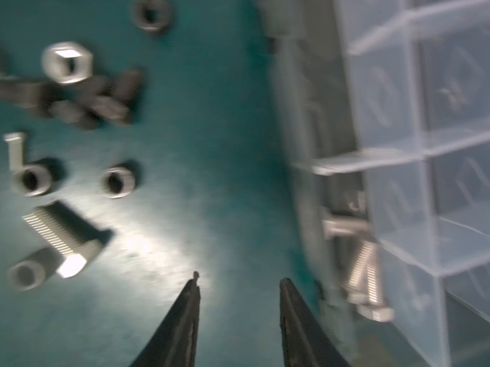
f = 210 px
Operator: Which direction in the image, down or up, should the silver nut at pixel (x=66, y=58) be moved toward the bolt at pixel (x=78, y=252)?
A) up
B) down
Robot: B) down
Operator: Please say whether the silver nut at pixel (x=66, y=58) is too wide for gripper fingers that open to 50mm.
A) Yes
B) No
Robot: B) No
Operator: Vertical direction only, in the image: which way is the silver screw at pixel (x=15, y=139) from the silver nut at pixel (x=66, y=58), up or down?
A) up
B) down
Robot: B) down
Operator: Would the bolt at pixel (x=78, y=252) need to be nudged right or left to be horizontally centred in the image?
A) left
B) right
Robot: B) right
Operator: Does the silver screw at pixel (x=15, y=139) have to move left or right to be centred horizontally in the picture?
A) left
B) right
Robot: B) right
